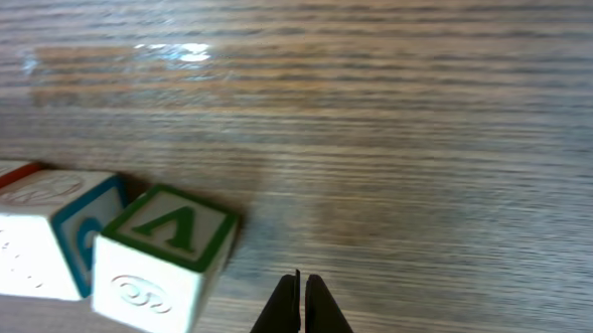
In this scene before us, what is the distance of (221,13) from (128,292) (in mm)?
77

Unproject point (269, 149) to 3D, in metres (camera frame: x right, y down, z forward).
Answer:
(-0.008, -0.005, 0.096)

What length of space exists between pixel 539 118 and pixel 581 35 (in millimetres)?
20

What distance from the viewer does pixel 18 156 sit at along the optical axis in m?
0.11

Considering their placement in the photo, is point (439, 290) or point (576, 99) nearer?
point (576, 99)

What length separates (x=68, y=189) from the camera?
96mm

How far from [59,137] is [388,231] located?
0.11 meters

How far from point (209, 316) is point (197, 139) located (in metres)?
0.08

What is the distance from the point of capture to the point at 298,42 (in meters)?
0.08

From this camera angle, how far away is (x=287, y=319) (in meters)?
0.07

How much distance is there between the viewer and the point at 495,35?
75 millimetres

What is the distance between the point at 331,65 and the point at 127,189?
79 mm

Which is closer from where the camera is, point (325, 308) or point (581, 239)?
point (325, 308)

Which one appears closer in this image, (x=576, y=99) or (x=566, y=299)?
(x=576, y=99)

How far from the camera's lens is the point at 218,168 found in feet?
0.33

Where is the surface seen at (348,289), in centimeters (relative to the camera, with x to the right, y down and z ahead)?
(1.8, 4.3, 11.4)

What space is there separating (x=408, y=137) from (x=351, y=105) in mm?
18

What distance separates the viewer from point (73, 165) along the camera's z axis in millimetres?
110

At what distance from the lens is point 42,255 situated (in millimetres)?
88

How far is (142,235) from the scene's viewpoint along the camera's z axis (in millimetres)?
87

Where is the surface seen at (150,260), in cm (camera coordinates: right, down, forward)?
(-3.7, 2.4, 8.2)
